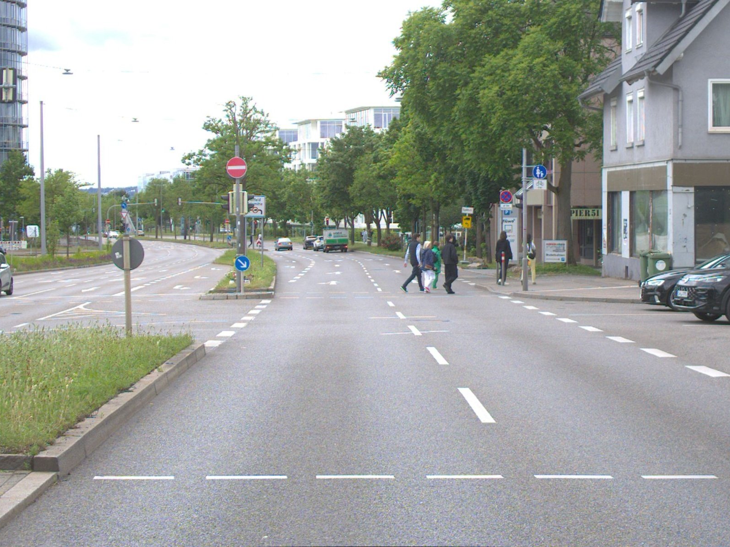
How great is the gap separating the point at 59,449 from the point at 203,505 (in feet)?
5.07

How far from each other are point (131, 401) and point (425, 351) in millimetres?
8744

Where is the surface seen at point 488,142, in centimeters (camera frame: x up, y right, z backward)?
(501, 476, -6013)

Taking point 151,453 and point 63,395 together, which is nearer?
point 151,453

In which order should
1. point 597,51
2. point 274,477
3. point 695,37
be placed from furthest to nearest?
point 597,51 > point 695,37 > point 274,477

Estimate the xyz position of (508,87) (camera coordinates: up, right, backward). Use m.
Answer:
(6.95, 5.40, -58.64)

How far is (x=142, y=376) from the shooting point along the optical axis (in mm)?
14883

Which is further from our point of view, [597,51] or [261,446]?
[597,51]

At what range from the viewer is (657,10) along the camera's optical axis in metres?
47.5

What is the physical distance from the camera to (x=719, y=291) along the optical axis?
30.4 meters

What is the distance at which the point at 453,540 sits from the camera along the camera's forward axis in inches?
318

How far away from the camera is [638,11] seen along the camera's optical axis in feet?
166

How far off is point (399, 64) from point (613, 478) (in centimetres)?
5397

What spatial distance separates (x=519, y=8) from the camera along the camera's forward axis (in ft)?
198

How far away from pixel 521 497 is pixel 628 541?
1388 millimetres

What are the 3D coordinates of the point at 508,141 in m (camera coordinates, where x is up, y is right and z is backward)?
(5.07, 5.55, -60.35)

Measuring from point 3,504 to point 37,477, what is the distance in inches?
38.8

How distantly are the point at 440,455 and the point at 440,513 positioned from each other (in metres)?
2.44

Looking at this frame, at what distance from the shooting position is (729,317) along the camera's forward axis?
3092 centimetres

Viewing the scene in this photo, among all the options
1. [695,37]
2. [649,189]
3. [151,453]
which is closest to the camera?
[151,453]

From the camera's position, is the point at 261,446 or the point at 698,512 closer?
the point at 698,512

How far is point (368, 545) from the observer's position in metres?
7.93

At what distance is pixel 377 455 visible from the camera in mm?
11157
